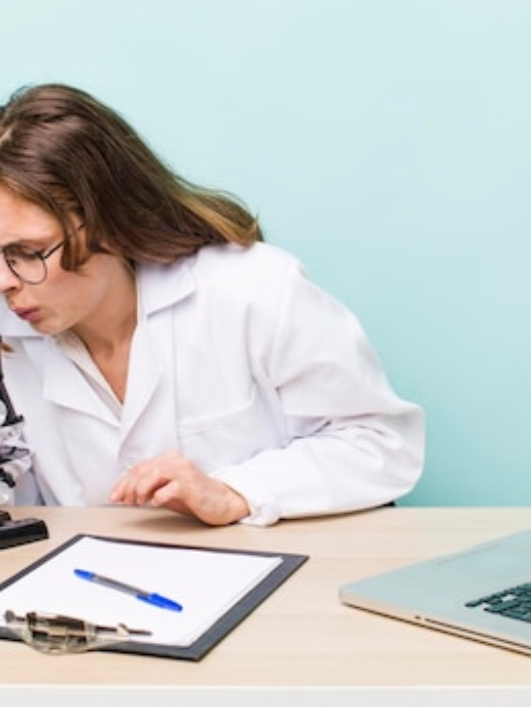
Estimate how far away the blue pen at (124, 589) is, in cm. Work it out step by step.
Opposite edges: (73, 572), (183, 608)
Actual span across the line of sight ≈ 12.2 cm
Apparent span = √((183 − 73)² + (608 − 572)²) = 116 px
Focal length ≈ 1520 px
Depth = focal length × actual span ÷ apparent span = 1520 × 12.2 ÷ 116 = 159.9 cm
